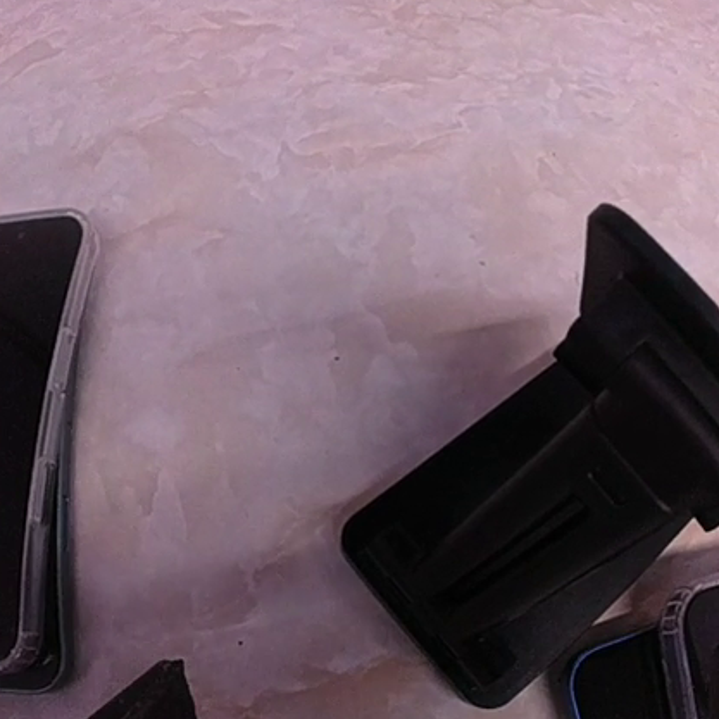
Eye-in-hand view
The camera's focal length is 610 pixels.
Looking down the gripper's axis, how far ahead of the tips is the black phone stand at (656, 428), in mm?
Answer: Roughly 20 mm.
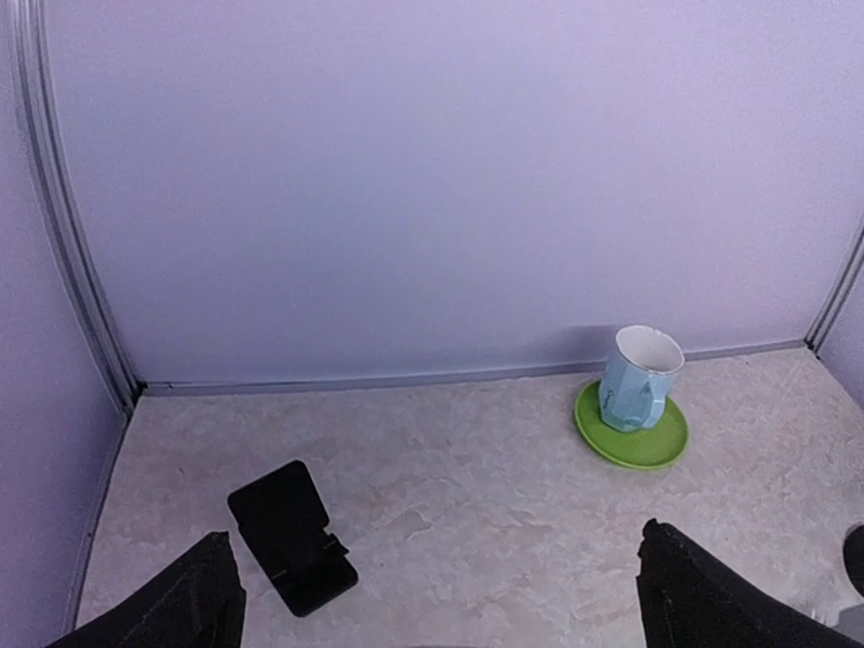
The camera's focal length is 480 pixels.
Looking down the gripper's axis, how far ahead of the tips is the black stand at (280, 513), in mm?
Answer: Roughly 174 mm.
